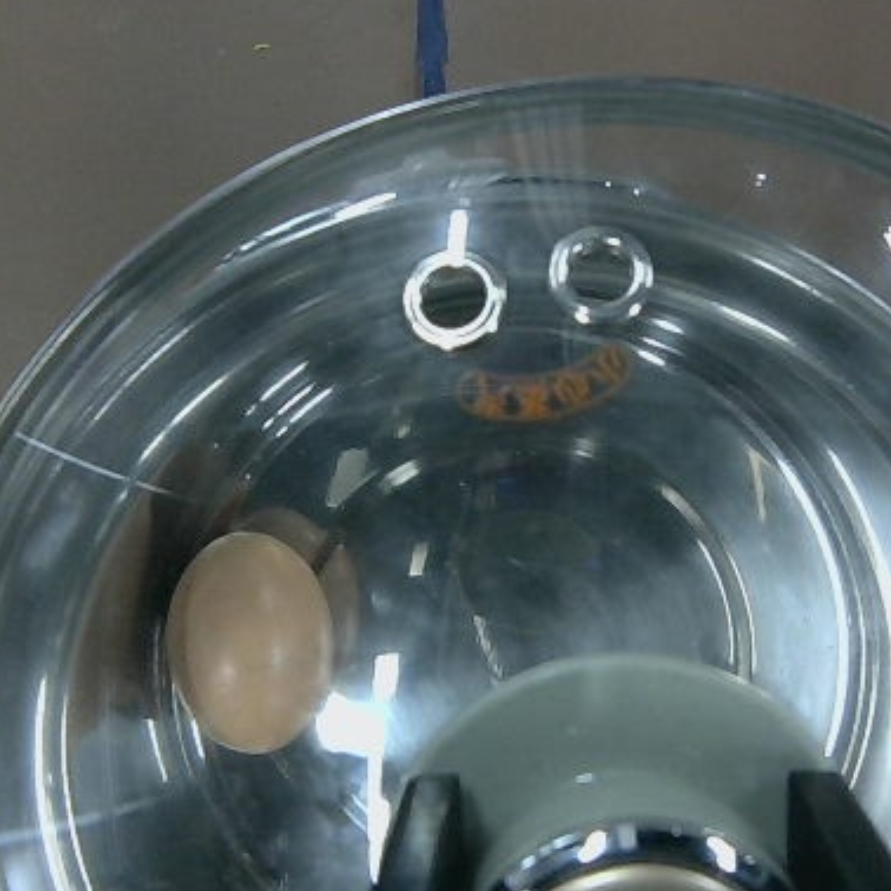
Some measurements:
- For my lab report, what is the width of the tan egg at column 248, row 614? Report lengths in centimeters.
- roughly 4 cm
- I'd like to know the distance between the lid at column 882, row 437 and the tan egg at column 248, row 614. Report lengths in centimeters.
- ~15 cm
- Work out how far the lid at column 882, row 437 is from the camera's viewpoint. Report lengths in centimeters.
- The camera is 24 cm from the lid at column 882, row 437.
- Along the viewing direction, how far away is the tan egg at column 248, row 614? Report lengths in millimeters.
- About 248 mm.
